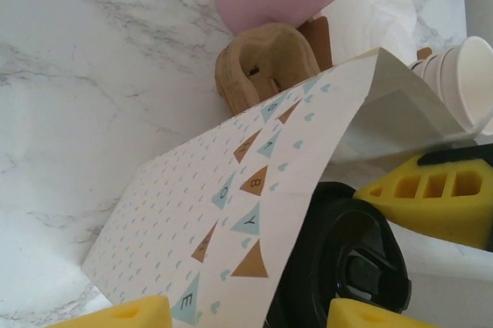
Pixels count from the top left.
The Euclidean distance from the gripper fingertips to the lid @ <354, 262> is 0.074 meters.
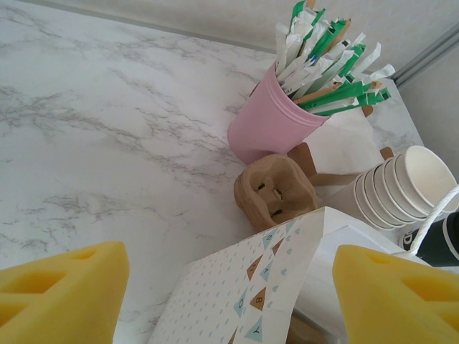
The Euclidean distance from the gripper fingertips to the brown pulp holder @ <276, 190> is 0.342 meters.
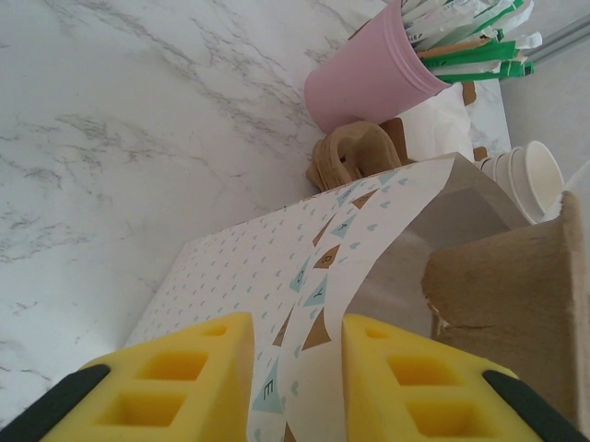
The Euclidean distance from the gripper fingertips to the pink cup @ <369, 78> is 0.350 meters.
